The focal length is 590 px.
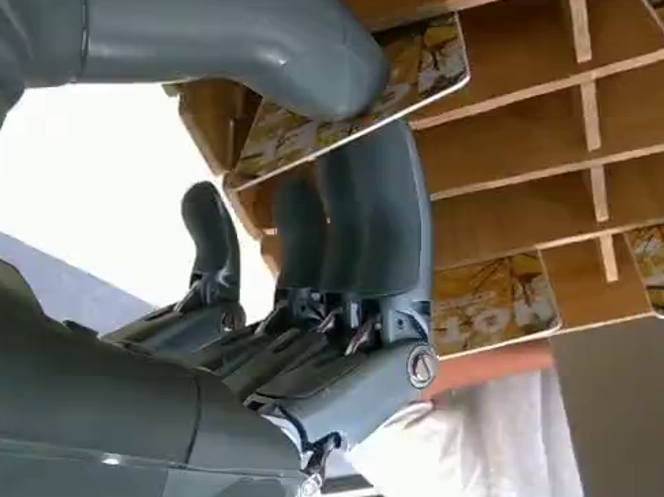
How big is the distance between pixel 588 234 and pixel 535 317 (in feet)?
0.113

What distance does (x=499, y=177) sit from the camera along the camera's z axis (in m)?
0.157

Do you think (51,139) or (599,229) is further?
(51,139)

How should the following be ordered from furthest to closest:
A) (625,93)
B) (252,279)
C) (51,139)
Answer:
1. (252,279)
2. (51,139)
3. (625,93)

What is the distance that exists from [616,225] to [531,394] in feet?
1.576

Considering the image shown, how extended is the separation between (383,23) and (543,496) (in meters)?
0.554

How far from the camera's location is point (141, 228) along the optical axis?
1.218ft

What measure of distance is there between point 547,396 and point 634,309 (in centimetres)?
46.1

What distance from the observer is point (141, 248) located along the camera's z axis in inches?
15.59

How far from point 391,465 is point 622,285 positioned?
17.23 inches

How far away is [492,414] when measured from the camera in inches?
23.17

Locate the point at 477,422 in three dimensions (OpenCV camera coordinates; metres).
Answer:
(0.148, 0.176, 0.583)

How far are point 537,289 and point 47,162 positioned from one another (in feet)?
0.821

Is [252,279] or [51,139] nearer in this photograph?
[51,139]

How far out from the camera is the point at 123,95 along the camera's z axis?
265mm

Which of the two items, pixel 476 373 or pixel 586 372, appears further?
pixel 476 373

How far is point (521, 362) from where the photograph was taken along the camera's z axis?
22.56 inches

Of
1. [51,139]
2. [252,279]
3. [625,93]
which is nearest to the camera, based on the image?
[625,93]

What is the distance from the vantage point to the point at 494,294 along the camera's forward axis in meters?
0.165

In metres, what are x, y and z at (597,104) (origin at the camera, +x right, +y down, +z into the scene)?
(0.073, -0.040, 0.157)

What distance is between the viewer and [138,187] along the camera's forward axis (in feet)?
1.081

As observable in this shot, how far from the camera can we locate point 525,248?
0.172 meters

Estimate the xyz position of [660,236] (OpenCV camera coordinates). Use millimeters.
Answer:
(94, -4, 161)
